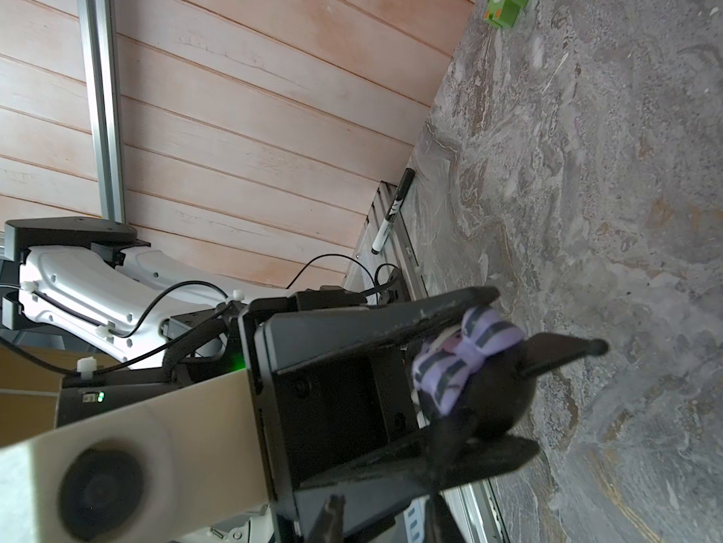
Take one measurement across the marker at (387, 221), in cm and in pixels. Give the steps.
Actual size ≈ 14.6 cm
Edges: (374, 253), (411, 169)
Apparent size = √((411 - 374)² + (253 - 169)²) = 92 px
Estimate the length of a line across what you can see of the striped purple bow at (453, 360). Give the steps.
Actual size ≈ 2.7 cm
Edges: (423, 391), (499, 316)
Apparent size = √((499 - 423)² + (391 - 316)²) = 107 px
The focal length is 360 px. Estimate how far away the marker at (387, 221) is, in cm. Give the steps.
Depth = focal length × actual size / apparent size = 360 × 14.6 / 92 = 57.1 cm
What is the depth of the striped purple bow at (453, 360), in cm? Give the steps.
Depth = focal length × actual size / apparent size = 360 × 2.7 / 107 = 9.1 cm
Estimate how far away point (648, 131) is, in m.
0.21
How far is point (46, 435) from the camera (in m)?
0.07
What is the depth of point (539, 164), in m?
0.30
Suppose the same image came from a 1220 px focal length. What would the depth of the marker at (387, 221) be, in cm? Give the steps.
Depth = focal length × actual size / apparent size = 1220 × 14.6 / 92 = 193.6 cm
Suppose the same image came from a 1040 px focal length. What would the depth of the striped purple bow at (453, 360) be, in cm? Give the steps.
Depth = focal length × actual size / apparent size = 1040 × 2.7 / 107 = 26.2 cm
